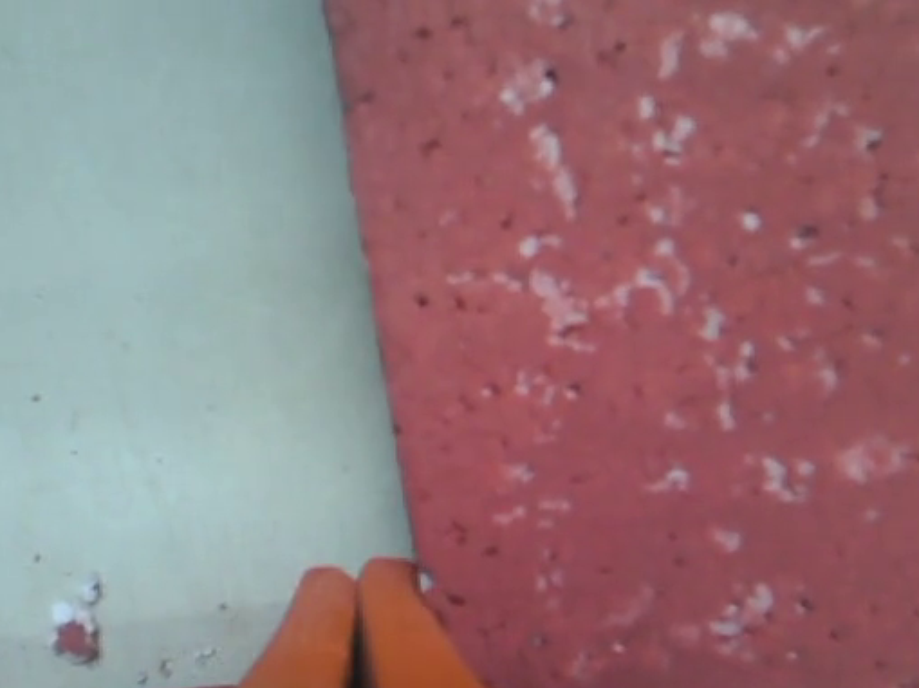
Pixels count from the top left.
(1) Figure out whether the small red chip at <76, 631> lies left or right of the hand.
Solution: left
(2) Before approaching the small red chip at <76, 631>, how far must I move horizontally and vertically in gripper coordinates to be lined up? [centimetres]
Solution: left: 5.0; down: 2.3
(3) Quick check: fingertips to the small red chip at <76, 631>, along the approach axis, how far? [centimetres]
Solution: 3.3
